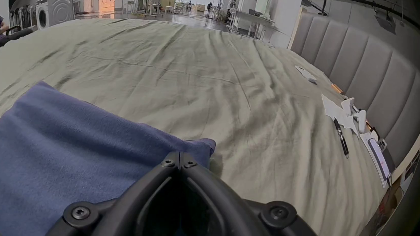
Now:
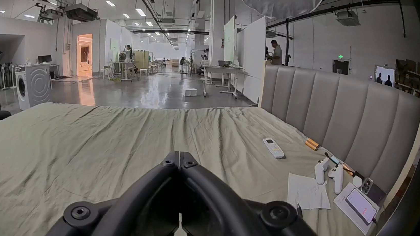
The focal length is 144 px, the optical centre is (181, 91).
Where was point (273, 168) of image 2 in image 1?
[306, 85]
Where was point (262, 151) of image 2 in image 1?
[294, 72]
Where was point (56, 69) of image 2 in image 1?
[76, 5]
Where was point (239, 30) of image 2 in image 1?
out of view
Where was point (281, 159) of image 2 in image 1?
[312, 82]
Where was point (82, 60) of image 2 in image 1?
out of view
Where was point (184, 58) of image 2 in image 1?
[211, 4]
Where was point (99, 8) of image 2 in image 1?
out of view
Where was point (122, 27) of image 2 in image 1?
out of view
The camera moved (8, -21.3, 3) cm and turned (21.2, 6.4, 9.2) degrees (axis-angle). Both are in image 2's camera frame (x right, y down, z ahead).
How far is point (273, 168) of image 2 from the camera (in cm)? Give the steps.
Same point in image 1: (306, 85)
Lens distortion: too large to triangulate
Depth ≈ 39.5 cm
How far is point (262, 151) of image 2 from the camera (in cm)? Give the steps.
Same point in image 1: (294, 72)
Lens distortion: too large to triangulate
Depth ≈ 50.8 cm
